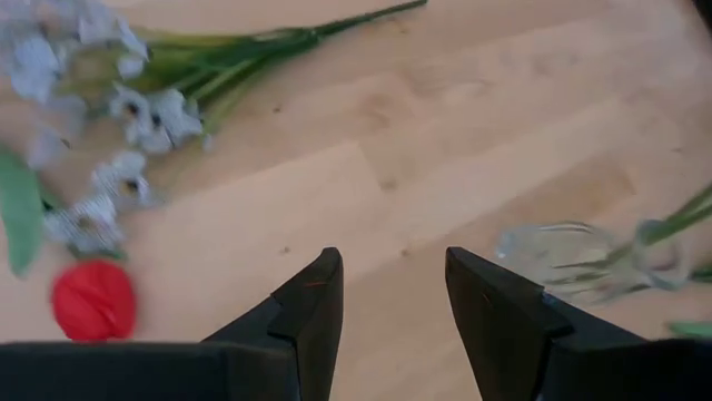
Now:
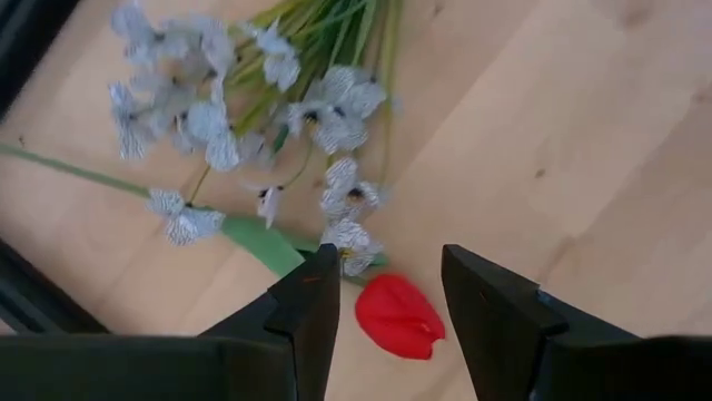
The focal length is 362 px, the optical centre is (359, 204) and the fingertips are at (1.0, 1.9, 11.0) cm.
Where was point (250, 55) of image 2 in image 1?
[117, 45]
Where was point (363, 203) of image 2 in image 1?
[134, 198]
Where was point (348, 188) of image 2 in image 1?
[127, 176]
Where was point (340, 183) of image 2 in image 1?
[123, 168]
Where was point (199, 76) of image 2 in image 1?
[65, 33]
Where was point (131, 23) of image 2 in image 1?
out of view
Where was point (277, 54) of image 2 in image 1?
[132, 51]
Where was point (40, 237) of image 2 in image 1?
out of view
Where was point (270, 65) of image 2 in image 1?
[123, 55]
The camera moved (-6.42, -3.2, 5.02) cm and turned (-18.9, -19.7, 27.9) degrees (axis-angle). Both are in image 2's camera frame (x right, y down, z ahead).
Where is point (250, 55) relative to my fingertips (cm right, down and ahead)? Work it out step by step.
In image 1: (117, 45)
Lens distortion: small
With the camera's turn undone = (117, 45) rotated by (18.9, 19.7, -27.9) degrees = (176, 37)
Shift in x = 176 - 250 = -74 px
Pixels from centre = 176 - 359 = -183 px
Depth = (focal length · move right - pixels from centre · move ahead) / shift = (362 · (-6.42) - (-183) · 5.02) / (-74) = (-2324.04 - (-918.66)) / (-74) = -1405.38 / (-74) = 19.0 cm
Right of the camera = (x - centre x) · depth / focal length = (250 - 359) · 19.0 / 362 = -5.7 cm
Down from the camera = (y - centre y) · depth / focal length = (55 - 204) · 19.0 / 362 = -7.8 cm
From the fingertips = (right, down, depth) - fingertips = (-5.7, -7.8, 19.0) - (1.0, 1.9, 11.0) = (-6.7, -9.7, 8.0) cm
Is that point where the fingertips would close? no
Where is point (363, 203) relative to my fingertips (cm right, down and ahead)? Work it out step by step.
In image 1: (134, 198)
Lens distortion: small
With the camera's turn undone = (134, 198) rotated by (18.9, 19.7, -27.9) degrees = (269, 155)
Shift in x = 269 - 363 = -94 px
Pixels from centre = 269 - 359 = -90 px
Depth = (focal length · move right - pixels from centre · move ahead) / shift = (362 · (-6.42) - (-90) · 5.02) / (-94) = (-2324.04 - (-451.8)) / (-94) = -1872.24 / (-94) = 19.9 cm
Right of the camera = (x - centre x) · depth / focal length = (363 - 359) · 19.9 / 362 = 0.2 cm
Down from the camera = (y - centre y) · depth / focal length = (203 - 204) · 19.9 / 362 = -0.1 cm
From the fingertips = (right, down, depth) - fingertips = (0.2, -0.1, 19.9) - (1.0, 1.9, 11.0) = (-0.8, -2.0, 8.9) cm
Is that point where the fingertips would close? no
